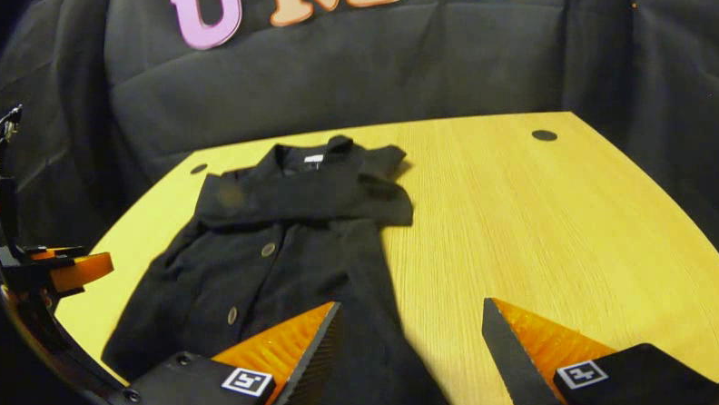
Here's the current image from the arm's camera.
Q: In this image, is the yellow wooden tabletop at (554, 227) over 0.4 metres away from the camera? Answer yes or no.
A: no
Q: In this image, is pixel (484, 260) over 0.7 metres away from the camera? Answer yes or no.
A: no
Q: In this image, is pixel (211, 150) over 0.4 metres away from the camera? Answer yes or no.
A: yes
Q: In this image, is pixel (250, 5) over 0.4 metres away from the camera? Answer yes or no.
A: yes
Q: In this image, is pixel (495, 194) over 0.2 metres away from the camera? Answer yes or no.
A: yes
